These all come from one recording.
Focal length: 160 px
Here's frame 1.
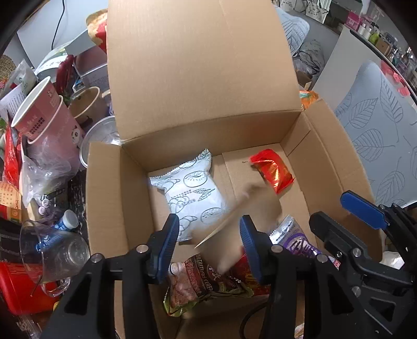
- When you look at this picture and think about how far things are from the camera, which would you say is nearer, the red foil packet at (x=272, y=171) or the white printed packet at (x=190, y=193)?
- the white printed packet
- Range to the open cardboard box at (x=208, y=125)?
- about 6.7 inches
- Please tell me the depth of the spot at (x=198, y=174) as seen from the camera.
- about 7.4 inches
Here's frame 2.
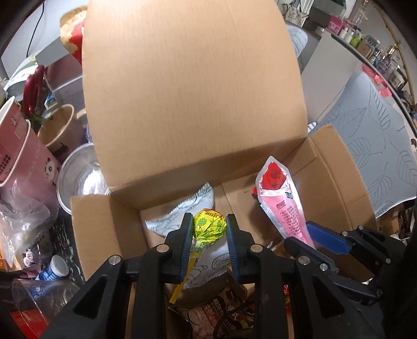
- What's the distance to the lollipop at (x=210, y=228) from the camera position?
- about 4.3 inches
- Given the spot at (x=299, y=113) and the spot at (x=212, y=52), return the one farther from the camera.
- the spot at (x=299, y=113)
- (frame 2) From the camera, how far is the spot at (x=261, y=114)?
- about 5.5 inches
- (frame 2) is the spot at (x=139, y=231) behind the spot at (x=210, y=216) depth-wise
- yes
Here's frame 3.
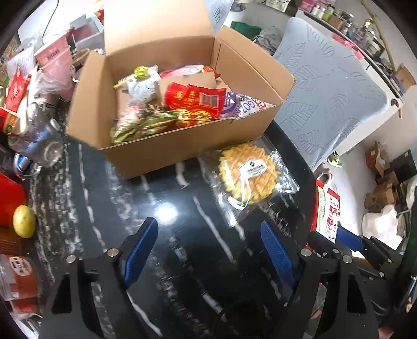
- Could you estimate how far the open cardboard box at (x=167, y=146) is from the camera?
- about 6.6 inches
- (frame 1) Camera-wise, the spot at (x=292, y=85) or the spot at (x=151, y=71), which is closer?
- the spot at (x=151, y=71)
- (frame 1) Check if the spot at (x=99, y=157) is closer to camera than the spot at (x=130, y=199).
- yes
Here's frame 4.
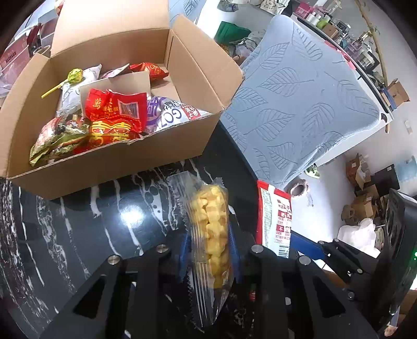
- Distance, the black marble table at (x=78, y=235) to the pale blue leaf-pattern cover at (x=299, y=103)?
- about 21.9 inches
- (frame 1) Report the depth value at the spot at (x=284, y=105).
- about 6.7 inches
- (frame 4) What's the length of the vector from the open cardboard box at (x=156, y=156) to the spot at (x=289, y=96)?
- about 16.9 inches
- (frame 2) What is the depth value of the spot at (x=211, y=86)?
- about 4.6 inches
